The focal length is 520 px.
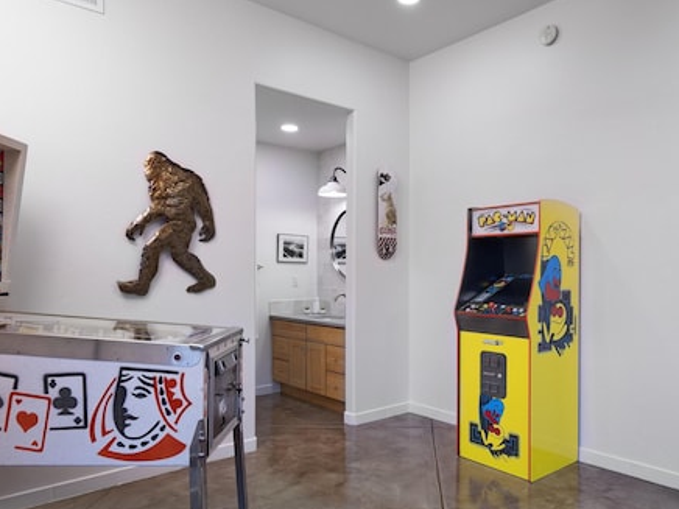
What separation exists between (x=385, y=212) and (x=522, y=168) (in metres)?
1.18

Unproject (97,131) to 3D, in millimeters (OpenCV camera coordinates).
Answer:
(-1348, -685, 3070)

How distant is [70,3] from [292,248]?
3.09 metres

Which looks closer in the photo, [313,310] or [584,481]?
[584,481]

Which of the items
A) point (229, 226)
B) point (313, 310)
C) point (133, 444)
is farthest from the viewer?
point (313, 310)

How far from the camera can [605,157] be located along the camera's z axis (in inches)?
125

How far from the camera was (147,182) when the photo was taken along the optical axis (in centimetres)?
321

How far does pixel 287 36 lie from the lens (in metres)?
3.85

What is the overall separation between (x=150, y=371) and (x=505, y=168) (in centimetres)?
296

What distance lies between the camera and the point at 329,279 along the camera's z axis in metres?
5.76

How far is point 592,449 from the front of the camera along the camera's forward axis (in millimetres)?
3159

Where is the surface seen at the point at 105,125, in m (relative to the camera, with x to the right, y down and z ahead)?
(-1.32, -0.73, 3.10)

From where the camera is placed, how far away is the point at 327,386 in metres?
4.62

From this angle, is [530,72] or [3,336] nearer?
[3,336]

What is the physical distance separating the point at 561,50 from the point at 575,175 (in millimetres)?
874

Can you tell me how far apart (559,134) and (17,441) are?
3.38 meters

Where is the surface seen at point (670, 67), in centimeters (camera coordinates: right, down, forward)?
(191, -108, 287)

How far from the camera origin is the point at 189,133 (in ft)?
11.1

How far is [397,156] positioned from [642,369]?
2551 mm

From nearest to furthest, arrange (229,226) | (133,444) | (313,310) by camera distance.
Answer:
(133,444)
(229,226)
(313,310)

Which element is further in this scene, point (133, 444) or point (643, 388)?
point (643, 388)

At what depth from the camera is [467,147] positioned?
4069mm

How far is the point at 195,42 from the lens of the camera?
343cm
